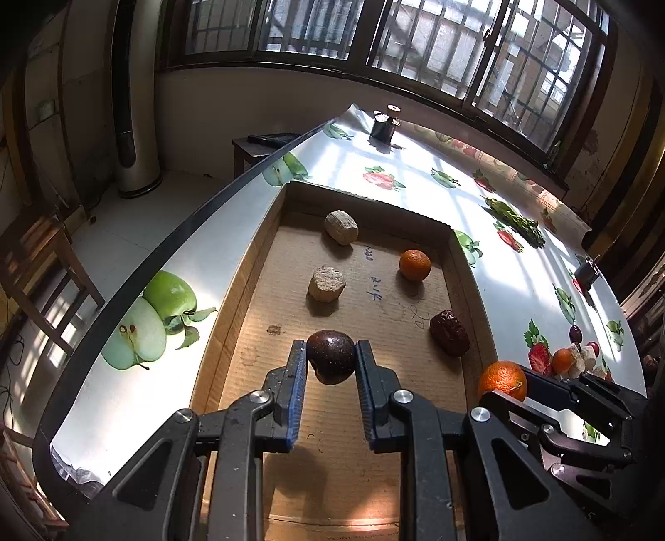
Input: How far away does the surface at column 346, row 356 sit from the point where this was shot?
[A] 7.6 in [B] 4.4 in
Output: [B]
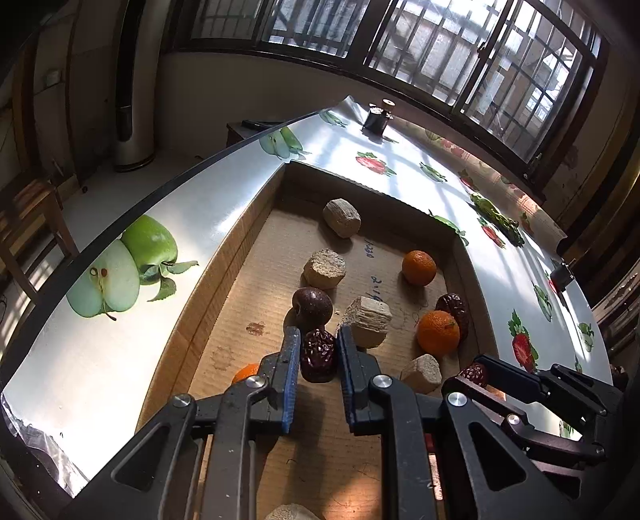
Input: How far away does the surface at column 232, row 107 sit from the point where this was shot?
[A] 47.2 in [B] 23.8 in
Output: [A]
